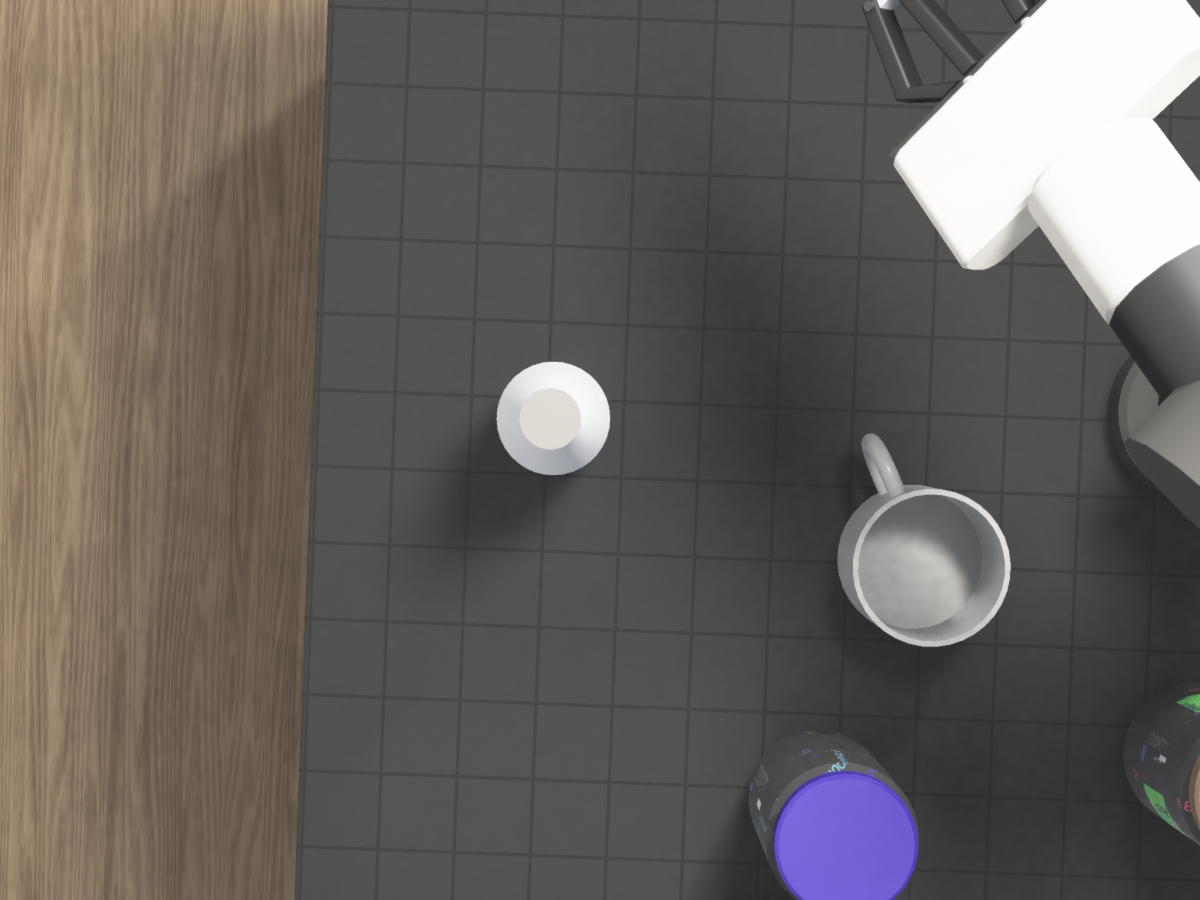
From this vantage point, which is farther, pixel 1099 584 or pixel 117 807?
pixel 117 807

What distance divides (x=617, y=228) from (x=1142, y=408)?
32.2 cm

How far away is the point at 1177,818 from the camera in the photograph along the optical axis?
121.5 cm

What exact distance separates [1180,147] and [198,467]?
1149 millimetres

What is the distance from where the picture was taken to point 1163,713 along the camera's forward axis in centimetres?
127.5

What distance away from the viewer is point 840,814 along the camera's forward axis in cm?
117.1

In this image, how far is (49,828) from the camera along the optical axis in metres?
2.186

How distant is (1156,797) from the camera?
4.103 ft

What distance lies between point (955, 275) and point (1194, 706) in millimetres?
284

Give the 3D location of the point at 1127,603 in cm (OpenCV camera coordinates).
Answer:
(31.3, 9.1, 132.3)

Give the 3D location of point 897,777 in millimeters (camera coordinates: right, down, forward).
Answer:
(176, 194, 1324)

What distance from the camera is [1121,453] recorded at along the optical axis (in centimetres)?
130.8

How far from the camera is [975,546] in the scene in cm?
131.8

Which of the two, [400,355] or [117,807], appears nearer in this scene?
[400,355]

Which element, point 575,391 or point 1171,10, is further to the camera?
point 575,391

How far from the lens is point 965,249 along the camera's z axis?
909mm

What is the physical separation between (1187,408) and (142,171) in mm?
1533

